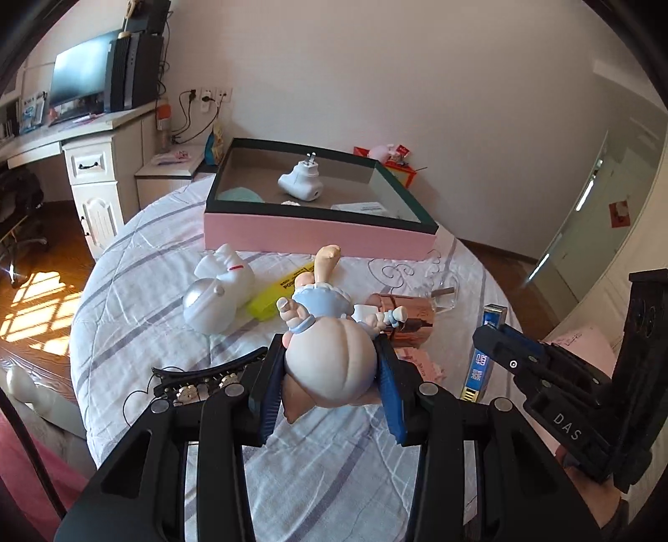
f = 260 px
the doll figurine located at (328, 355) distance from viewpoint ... 8.9 centimetres.
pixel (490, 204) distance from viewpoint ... 180.7 centimetres.
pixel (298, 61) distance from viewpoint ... 96.3 centimetres.
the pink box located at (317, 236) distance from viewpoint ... 27.9 centimetres.
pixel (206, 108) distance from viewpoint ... 102.0 centimetres.
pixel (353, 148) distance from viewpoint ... 136.7 centimetres.
